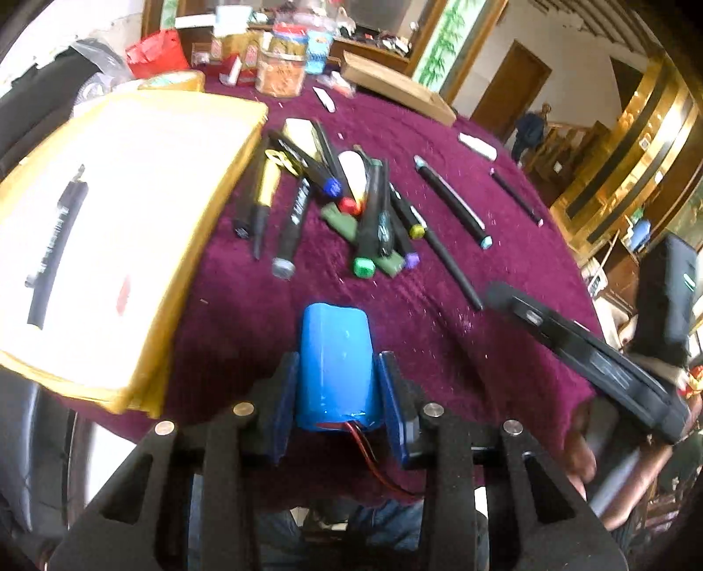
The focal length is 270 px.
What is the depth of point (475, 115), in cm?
359.5
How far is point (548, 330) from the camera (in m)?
0.109
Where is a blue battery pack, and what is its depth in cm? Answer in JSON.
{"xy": [338, 389], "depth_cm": 10.2}
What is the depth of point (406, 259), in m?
0.217
